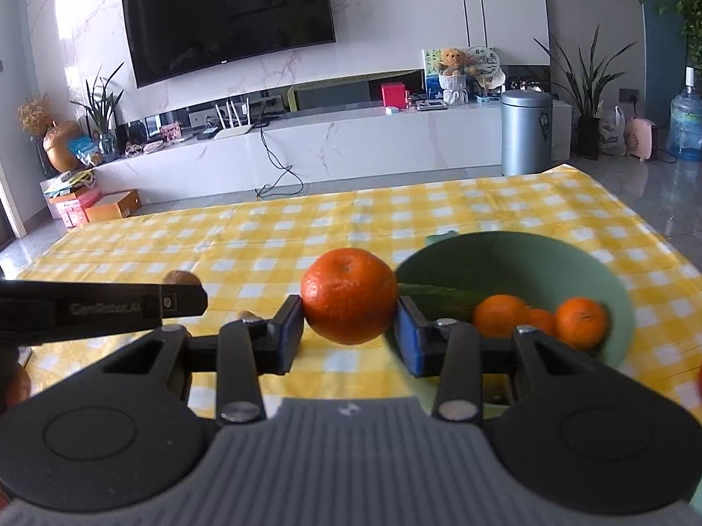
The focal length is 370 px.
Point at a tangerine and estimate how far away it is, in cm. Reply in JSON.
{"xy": [349, 288], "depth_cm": 12.8}
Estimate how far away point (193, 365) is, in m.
0.082
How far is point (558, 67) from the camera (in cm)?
176.4
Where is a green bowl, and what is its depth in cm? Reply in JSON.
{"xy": [544, 270], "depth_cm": 31.1}
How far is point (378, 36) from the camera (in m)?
1.785
